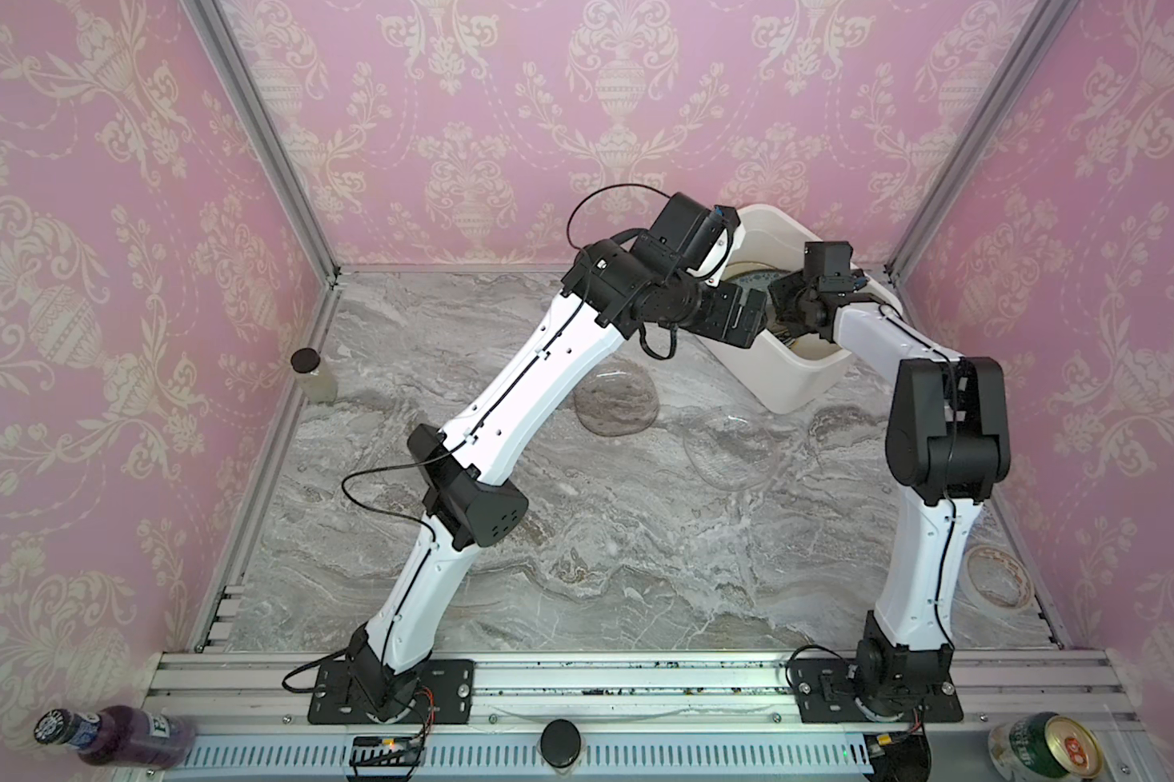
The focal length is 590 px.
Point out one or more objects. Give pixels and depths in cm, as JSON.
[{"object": "glass jar with black lid", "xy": [320, 385], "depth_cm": 98.0}]
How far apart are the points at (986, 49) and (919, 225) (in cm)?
34.0
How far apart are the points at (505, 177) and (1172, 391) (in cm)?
99.7
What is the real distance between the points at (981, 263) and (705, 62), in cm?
59.3
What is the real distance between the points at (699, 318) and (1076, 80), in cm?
66.6
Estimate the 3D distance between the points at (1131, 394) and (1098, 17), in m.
0.50
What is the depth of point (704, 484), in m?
0.93
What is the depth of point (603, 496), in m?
0.93
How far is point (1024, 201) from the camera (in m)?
0.94
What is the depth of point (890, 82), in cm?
95.7
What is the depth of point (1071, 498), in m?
0.84
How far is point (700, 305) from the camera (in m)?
0.64
